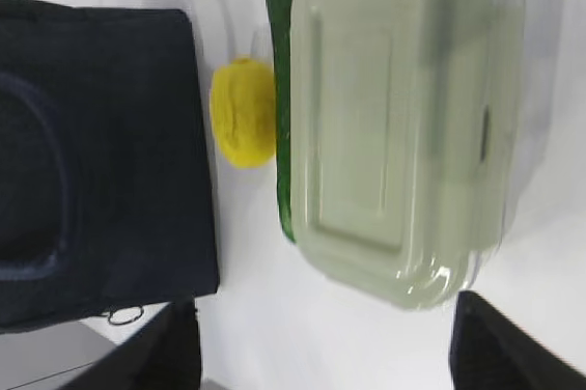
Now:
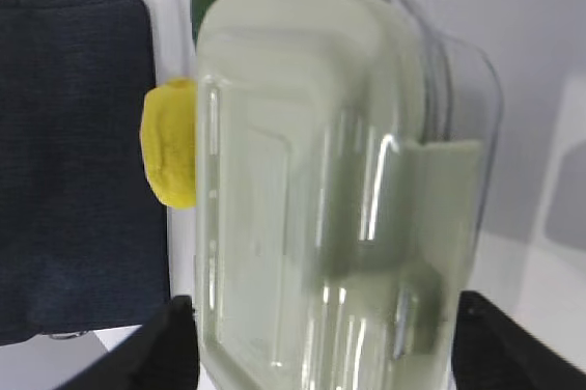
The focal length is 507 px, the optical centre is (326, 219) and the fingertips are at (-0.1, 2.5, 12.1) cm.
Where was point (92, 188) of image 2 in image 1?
[156, 170]
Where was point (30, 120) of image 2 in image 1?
[105, 113]
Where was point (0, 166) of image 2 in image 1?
[83, 152]
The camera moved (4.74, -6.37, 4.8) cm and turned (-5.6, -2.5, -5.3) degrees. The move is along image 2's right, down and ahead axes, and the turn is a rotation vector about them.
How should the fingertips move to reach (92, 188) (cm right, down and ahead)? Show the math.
In image 1: (156, 170)
Lens distortion: small
Corrected for the turn = (156, 170) rotated by (5.6, 2.5, 5.3) degrees = (185, 106)
Disparity in x = 185 - 92 = 93 px
Pixels from centre = 185 - 326 = -141 px
Depth = (focal length × move right - pixels from centre × move ahead) / disparity = (507 × 4.74 - (-141) × 4.8) / 93 = (2403.18 - (-676.8)) / 93 = 3079.98 / 93 = 33.1 cm
Right of the camera ≈ -15.1 cm
Down from the camera ≈ -2.0 cm
Offset = (right, down, depth) - fingertips = (-15.1, -2.0, 33.1) - (-0.1, 2.5, 12.1) = (-15.0, -4.5, 21.0) cm
Between the fingers? no
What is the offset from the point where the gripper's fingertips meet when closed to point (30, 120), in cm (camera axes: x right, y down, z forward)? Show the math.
In image 1: (105, 113)
Lens distortion: small
Corrected for the turn = (105, 113) rotated by (5.6, 2.5, 5.3) degrees = (138, 43)
Disparity in x = 138 - 30 = 108 px
Pixels from centre = 138 - 326 = -188 px
Depth = (focal length × move right - pixels from centre × move ahead) / disparity = (507 × 4.74 - (-188) × 4.8) / 108 = (2403.18 - (-902.4)) / 108 = 3305.58 / 108 = 30.6 cm
Right of the camera ≈ -17.7 cm
Down from the camera ≈ -5.9 cm
Offset = (right, down, depth) - fingertips = (-17.7, -5.9, 30.6) - (-0.1, 2.5, 12.1) = (-17.6, -8.4, 18.5) cm
Between the fingers? no
